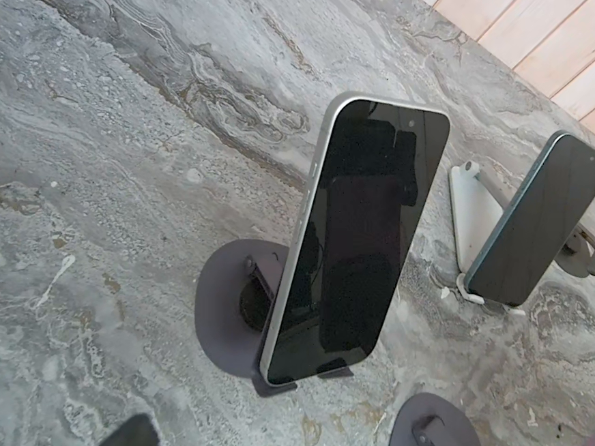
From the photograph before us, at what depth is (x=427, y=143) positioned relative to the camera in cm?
21.5

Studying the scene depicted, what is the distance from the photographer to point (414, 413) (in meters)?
0.32

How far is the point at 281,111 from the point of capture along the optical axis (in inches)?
14.96

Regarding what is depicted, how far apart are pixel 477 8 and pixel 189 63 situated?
0.40 metres

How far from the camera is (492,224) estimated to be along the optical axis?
0.42 m

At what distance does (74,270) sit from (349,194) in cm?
15.8

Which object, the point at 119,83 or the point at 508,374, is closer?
the point at 119,83

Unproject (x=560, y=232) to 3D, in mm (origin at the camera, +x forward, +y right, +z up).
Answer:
(358, 223, -9)

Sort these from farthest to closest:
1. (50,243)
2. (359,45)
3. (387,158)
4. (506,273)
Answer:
1. (359,45)
2. (506,273)
3. (50,243)
4. (387,158)

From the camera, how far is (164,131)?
0.33 m

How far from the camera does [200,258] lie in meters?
0.30

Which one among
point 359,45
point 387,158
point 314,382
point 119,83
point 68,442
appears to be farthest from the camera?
point 359,45

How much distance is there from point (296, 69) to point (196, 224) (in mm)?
171

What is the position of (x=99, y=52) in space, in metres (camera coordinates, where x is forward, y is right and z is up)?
(0.333, -0.130, 0.109)

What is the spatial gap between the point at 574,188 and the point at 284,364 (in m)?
0.26

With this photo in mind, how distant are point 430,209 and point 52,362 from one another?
29.4cm

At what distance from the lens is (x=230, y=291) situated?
303mm

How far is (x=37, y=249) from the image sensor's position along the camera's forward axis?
27.2 cm

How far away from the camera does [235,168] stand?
1.119 ft

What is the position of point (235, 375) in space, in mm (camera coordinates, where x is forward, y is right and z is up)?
(286, -32, -81)

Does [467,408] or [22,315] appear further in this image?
[467,408]

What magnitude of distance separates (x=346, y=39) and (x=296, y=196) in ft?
0.64

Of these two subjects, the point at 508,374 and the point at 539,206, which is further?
the point at 508,374
